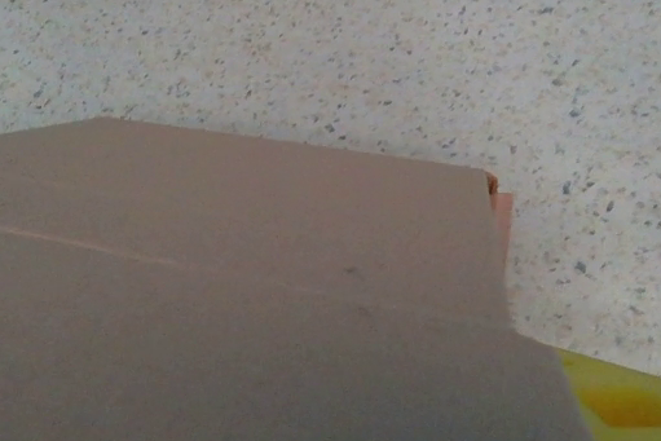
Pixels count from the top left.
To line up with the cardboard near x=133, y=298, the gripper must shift left.
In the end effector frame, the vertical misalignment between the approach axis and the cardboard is 21mm up.
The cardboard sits 76mm from the camera.
